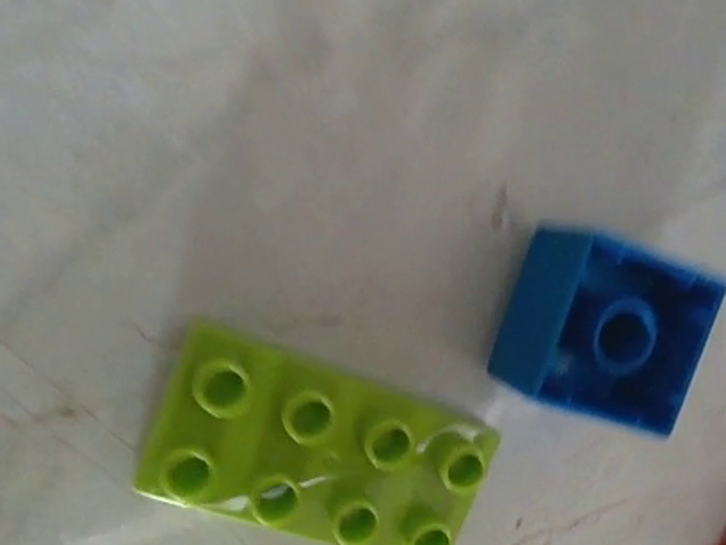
As seen in the photo, which lies farther from the camera: the surface at (84, 171) or the surface at (538, 419)?
The surface at (538, 419).
In the actual world, the surface at (89, 310) is how far from the surface at (445, 243)? I need it in cm.
6.7 centimeters.
Find the real distance, not the image one, between the surface at (153, 520) and the surface at (310, 351). I need it in cm.
4.4 centimeters.
Estimate how far from the lens the surface at (89, 310) is. I need it in cm.
12.2 centimeters.
